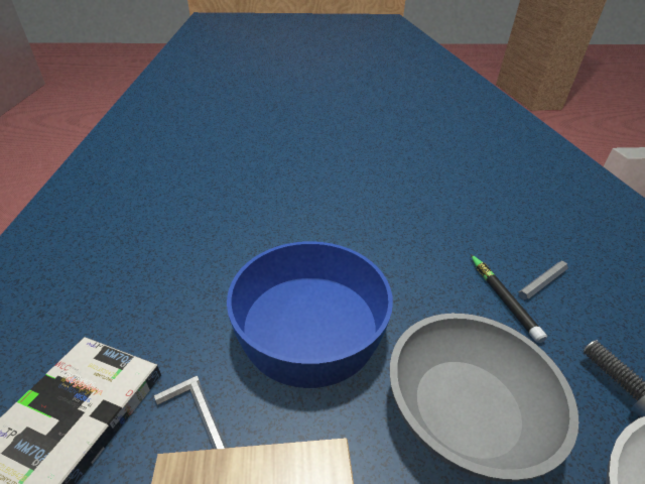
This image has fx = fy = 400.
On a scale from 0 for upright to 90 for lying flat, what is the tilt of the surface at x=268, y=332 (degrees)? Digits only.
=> 90
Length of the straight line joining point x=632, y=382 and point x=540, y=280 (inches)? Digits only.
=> 3.6
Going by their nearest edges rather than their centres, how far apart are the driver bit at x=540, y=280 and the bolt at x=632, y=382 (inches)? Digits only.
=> 2.0
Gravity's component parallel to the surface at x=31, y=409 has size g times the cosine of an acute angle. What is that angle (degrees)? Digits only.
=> 90
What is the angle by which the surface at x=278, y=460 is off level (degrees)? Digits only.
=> 0
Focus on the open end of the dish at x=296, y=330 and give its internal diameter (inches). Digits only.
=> 3.9
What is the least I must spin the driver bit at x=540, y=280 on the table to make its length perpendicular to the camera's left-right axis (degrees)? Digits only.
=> 52
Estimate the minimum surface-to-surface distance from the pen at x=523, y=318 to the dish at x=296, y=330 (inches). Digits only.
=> 3.7
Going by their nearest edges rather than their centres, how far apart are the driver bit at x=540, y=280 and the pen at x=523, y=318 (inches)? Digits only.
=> 0.3
